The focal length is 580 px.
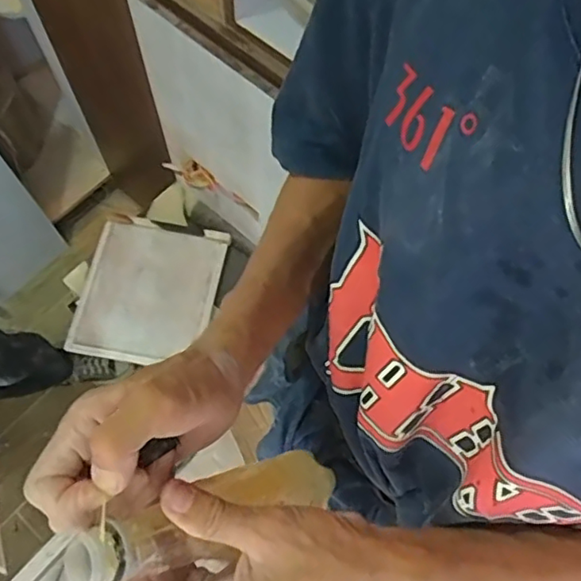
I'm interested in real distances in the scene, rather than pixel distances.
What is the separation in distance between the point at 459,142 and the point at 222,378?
17.6 cm

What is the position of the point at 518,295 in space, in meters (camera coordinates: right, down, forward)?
(0.092, 0.002, 0.235)

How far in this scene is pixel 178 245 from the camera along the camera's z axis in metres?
1.31

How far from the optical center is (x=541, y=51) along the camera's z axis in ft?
0.61

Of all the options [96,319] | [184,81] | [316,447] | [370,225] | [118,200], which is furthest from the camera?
[118,200]

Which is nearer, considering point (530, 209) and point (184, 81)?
point (530, 209)

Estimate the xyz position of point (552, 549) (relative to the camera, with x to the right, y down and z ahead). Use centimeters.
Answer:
(14.6, 14.4, 32.3)

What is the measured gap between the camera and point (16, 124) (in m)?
1.72

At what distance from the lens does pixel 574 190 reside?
192mm

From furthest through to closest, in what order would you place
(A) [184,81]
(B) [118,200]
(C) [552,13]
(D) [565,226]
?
(B) [118,200] → (A) [184,81] → (D) [565,226] → (C) [552,13]

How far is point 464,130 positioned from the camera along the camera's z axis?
22.3 cm

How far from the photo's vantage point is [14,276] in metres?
1.77

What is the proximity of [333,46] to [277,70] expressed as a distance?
0.56 metres

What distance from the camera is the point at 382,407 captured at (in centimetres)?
33.1

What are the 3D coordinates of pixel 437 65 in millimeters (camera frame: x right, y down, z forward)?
(59, -89, 231)

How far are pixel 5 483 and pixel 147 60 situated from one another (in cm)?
122.9

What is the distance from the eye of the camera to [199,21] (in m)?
0.85

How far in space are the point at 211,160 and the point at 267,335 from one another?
89.2 centimetres

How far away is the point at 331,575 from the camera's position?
0.29m

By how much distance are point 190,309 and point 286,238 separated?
900 mm

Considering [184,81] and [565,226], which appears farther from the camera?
[184,81]

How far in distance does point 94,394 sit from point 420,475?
0.20 metres
